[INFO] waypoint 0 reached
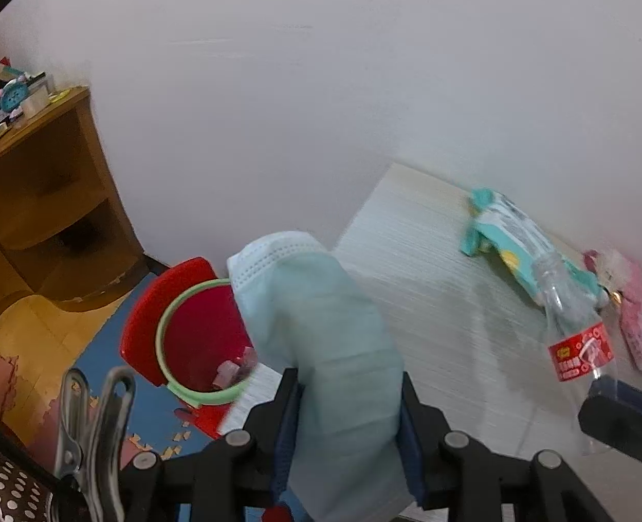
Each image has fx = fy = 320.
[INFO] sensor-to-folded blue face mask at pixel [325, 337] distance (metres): 0.100
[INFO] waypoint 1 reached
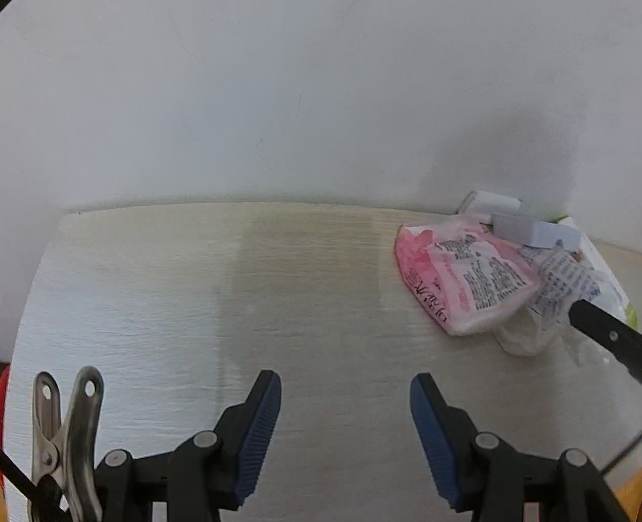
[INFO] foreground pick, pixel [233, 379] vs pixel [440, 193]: pixel [233, 379]
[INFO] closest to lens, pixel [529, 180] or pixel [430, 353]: pixel [430, 353]
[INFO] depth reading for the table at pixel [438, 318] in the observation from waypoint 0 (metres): 0.247
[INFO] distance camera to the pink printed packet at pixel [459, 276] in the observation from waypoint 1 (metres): 0.268
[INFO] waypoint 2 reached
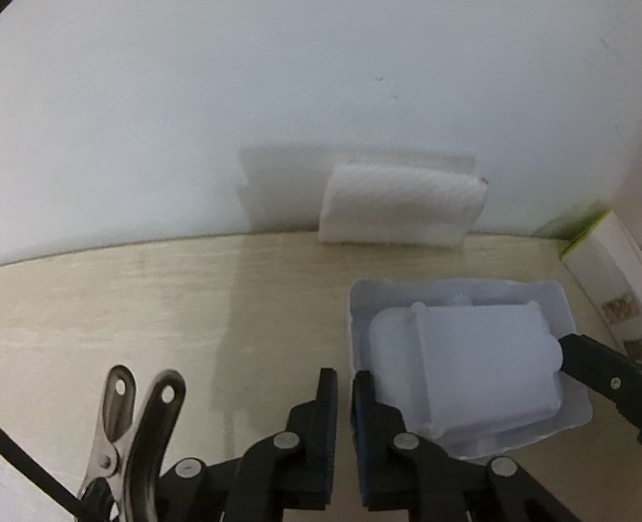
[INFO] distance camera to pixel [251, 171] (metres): 0.130
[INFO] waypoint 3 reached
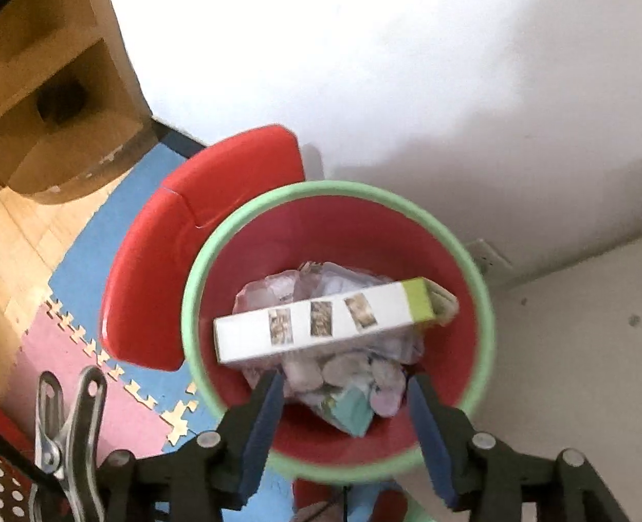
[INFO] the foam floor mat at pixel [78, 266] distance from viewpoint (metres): 0.653
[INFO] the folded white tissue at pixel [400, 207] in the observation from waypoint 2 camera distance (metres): 0.139
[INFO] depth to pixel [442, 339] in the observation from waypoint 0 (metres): 0.234
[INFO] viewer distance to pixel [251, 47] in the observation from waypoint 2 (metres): 0.084
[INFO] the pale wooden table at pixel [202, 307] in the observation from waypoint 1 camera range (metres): 0.236
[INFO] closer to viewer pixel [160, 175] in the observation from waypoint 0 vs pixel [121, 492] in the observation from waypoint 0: pixel [121, 492] in the observation from waypoint 0
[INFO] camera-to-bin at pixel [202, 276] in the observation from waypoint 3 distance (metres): 0.256
